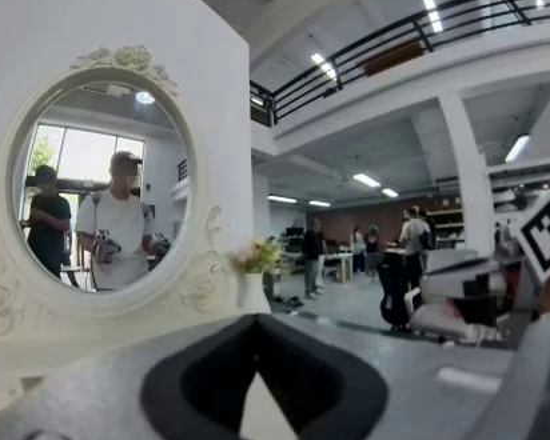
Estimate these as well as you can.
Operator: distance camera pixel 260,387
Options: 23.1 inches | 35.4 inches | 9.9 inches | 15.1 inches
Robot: 15.1 inches
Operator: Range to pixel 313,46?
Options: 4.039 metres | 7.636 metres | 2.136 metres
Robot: 4.039 metres
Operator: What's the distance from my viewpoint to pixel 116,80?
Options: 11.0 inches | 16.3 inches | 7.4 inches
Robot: 16.3 inches
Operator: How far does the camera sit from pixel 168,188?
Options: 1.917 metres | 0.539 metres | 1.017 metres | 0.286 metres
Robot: 0.539 metres
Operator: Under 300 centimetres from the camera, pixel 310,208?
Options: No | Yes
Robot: No
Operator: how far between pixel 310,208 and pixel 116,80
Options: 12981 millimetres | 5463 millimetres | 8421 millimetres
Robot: 5463 millimetres
